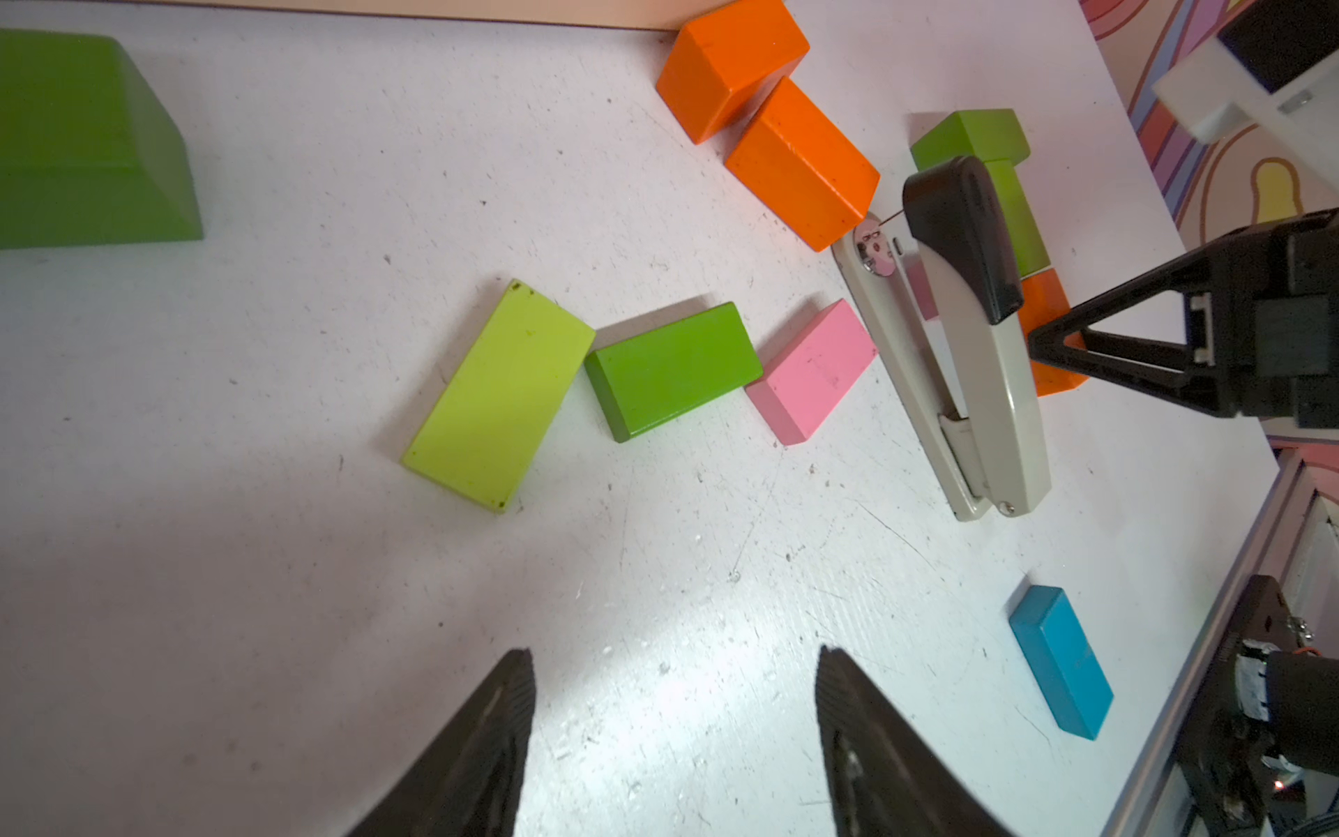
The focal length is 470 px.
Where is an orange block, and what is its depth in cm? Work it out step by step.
Position in the image: (797, 161)
Edge pixels: (754, 119), (858, 222)
Span in the image = sqrt((858 - 754)^2 + (222 - 119)^2) = 146 px
Actual span: about 5.9 cm
Depth = focal length * actual span / span in the image = 470 * 5.9 / 146 = 19.0 cm
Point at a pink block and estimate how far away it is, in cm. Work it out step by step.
Position in the image: (811, 376)
Edge pixels: (787, 346), (841, 398)
Span in the image = sqrt((841 - 787)^2 + (398 - 346)^2) = 75 px
Actual span: about 3.0 cm
Depth = focal length * actual span / span in the image = 470 * 3.0 / 75 = 18.8 cm
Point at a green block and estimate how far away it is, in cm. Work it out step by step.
Position in the image: (476, 443)
Edge pixels: (450, 488), (561, 309)
Span in the image = sqrt((561 - 450)^2 + (488 - 309)^2) = 211 px
Actual span: about 5.8 cm
Depth = focal length * actual span / span in the image = 470 * 5.8 / 211 = 12.9 cm
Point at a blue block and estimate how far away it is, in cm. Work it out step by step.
Position in the image: (1043, 620)
Edge pixels: (1034, 676), (1091, 649)
Span in the image = sqrt((1091 - 1034)^2 + (676 - 649)^2) = 63 px
Actual span: about 3.1 cm
Depth = focal length * actual span / span in the image = 470 * 3.1 / 63 = 23.1 cm
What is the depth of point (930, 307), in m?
0.216
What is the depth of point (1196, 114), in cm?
18.9
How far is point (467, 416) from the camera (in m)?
0.129
